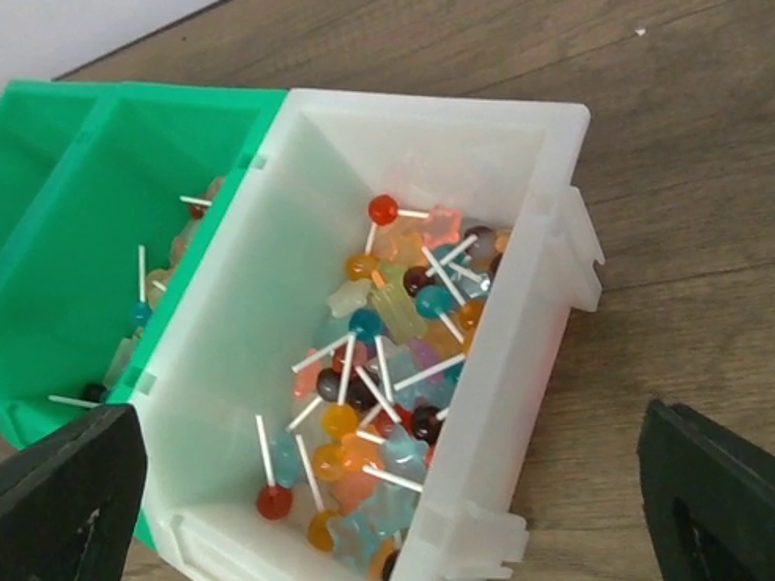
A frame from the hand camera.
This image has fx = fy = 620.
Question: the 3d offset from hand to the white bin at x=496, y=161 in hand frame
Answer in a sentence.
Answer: The white bin is 3.7 centimetres right, 0.0 centimetres up and 13.0 centimetres forward.

